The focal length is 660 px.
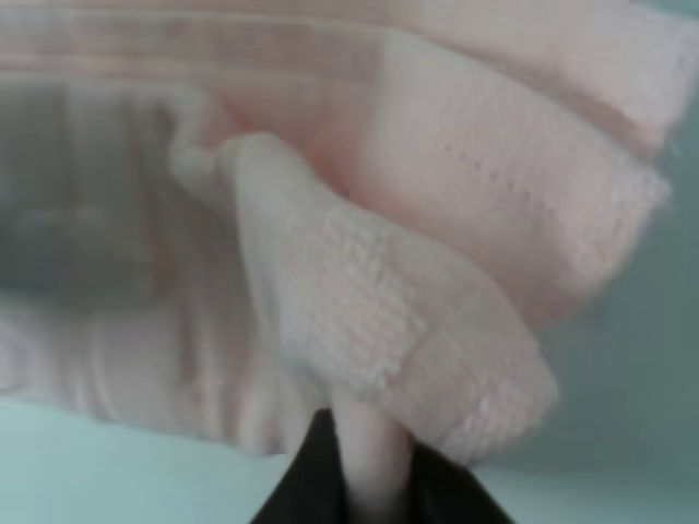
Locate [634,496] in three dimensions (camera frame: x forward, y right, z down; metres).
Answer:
(0.189, 0.079, 0.065)

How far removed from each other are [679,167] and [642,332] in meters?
0.043

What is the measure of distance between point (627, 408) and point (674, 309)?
31mm

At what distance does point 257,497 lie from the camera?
88 mm

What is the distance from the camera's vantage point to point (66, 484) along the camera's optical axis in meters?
0.259

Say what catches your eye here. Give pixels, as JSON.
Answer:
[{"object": "pinched cloth", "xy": [437, 219]}]

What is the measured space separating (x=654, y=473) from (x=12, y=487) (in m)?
0.236

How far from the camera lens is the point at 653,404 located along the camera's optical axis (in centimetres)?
17.8

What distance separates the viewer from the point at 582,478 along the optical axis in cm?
19.2

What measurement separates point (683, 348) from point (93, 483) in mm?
210

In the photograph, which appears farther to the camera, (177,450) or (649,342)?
(177,450)

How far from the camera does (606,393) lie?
182 millimetres

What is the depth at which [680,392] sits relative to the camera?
0.176 meters

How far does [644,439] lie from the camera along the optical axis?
0.598 ft

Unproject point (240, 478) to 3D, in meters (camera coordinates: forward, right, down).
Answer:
(0.092, -0.015, 0.030)

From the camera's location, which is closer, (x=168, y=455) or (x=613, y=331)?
(x=613, y=331)

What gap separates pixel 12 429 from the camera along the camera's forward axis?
25.7 centimetres
